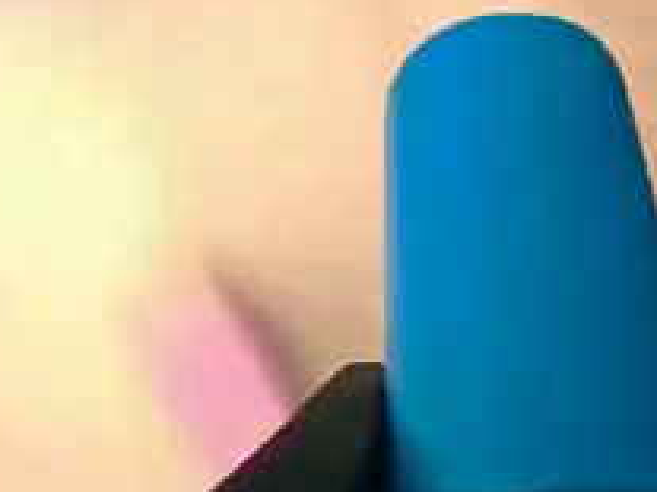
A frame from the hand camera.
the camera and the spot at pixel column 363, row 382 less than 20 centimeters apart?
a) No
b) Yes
b

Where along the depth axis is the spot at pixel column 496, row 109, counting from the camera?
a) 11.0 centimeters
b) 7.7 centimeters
a

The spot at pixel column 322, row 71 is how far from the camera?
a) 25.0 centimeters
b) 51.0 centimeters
a

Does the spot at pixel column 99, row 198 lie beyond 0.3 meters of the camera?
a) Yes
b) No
b

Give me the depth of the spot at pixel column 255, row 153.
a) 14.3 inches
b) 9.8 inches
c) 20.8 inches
b

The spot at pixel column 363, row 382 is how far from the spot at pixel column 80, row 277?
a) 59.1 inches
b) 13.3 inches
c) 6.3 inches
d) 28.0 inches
c

